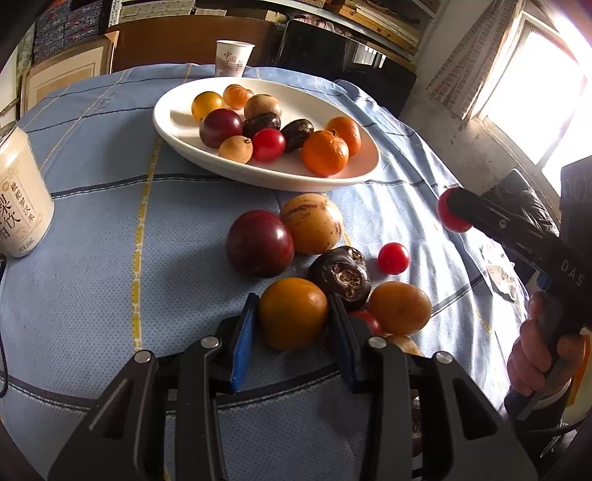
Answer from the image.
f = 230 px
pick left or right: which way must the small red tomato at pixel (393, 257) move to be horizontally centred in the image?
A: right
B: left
B
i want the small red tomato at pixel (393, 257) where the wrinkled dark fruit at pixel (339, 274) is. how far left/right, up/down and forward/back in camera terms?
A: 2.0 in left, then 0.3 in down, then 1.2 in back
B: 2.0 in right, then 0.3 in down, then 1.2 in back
A
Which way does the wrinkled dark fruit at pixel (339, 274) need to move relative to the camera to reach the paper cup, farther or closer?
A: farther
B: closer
A
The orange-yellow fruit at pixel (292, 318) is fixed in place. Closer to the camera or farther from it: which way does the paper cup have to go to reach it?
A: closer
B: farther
A
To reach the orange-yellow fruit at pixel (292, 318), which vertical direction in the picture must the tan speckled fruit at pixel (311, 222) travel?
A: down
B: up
A
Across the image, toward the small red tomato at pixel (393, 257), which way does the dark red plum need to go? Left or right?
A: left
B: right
B
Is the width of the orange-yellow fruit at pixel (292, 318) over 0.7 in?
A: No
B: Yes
B
